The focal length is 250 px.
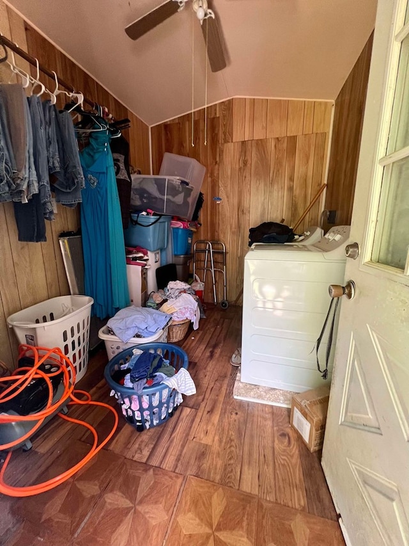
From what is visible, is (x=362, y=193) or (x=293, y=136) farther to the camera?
(x=293, y=136)

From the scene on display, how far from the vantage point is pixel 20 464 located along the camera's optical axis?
46.3 inches

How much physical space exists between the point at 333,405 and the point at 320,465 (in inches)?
15.1

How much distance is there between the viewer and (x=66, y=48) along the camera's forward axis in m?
1.73

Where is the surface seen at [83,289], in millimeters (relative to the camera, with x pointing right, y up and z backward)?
(-962, -132, -2012)

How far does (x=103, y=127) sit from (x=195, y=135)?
148cm

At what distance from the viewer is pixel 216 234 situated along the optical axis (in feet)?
10.1

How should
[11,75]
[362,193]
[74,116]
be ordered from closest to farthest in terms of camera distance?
[362,193], [11,75], [74,116]

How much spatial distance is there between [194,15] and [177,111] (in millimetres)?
1302

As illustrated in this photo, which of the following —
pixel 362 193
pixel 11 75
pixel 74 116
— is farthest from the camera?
pixel 74 116

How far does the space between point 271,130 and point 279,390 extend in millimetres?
2504

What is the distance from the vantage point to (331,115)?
2504mm

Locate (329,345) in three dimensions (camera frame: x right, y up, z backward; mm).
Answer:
(658, -384, -1334)

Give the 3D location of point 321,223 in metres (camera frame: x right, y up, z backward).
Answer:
(1.19, 0.51, -2.58)

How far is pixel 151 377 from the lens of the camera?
1.38 m

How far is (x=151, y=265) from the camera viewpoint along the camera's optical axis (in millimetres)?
2373

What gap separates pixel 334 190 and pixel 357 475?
6.99ft

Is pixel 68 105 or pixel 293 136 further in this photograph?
pixel 293 136

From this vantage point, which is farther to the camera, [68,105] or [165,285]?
[165,285]

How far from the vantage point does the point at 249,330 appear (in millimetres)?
1616

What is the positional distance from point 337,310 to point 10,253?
6.23ft

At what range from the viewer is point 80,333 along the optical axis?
166cm

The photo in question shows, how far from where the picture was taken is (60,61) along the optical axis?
1721 mm
